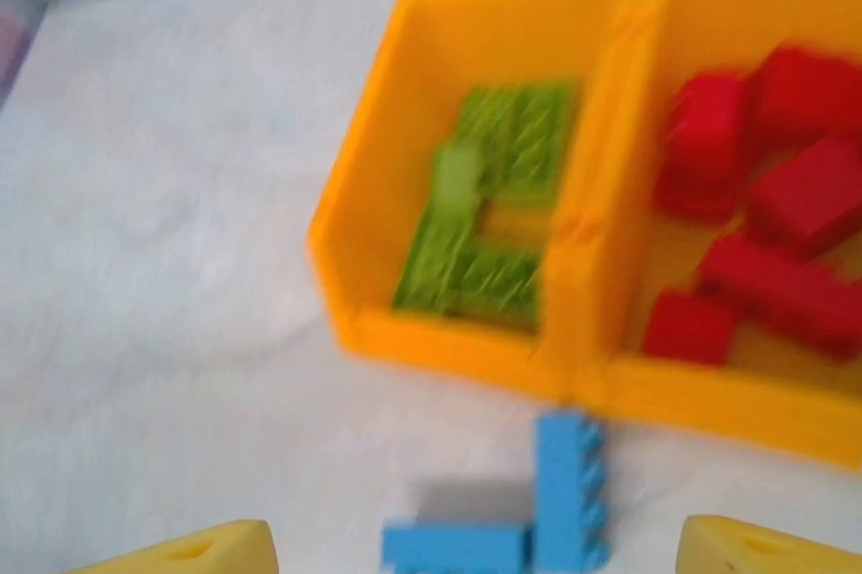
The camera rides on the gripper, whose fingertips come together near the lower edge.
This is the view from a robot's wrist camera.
Question: Quick one: in the hand's frame, is the orange container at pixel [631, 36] up or down from the tool line, and how far?
Answer: Up: 76 mm.

Question: Compute the lateral displacement of the orange container from the center of the fingertips.
Answer: Right: 62 mm.

Question: does the gripper need to shift left to line up with the blue lego at pixel [569, 483]
Answer: No.

Question: From the fingertips, how far forward (along the gripper axis) is the blue lego at pixel [569, 483]?
Answer: About 111 mm.

Question: Does the TCP fall short of the orange container after 400 mm along its heading?
Answer: No.

